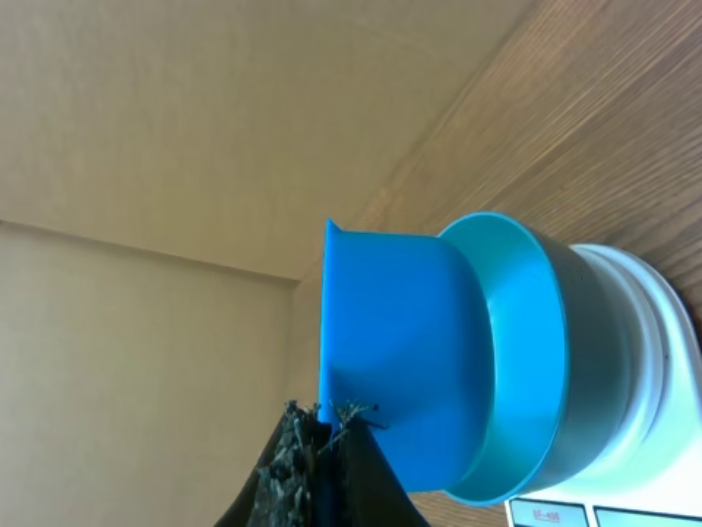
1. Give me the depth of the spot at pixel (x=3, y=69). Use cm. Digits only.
51.6
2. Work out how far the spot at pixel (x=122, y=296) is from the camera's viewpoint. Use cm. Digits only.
91.4
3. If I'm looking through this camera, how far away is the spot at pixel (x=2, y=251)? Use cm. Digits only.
83.6
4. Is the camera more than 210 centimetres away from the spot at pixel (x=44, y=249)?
No
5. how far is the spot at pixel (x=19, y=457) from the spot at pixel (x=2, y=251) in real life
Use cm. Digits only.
36.2
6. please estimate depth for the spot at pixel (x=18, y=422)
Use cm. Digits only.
77.7
